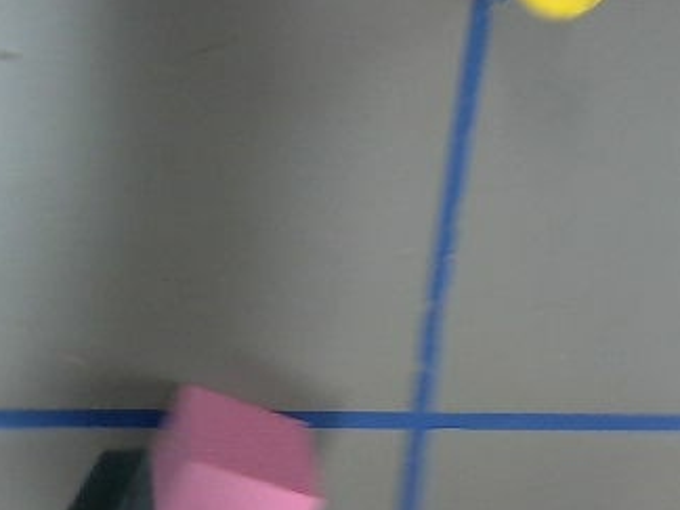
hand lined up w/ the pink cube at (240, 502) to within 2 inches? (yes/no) No.
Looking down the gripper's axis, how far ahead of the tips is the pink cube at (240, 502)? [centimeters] 23.0
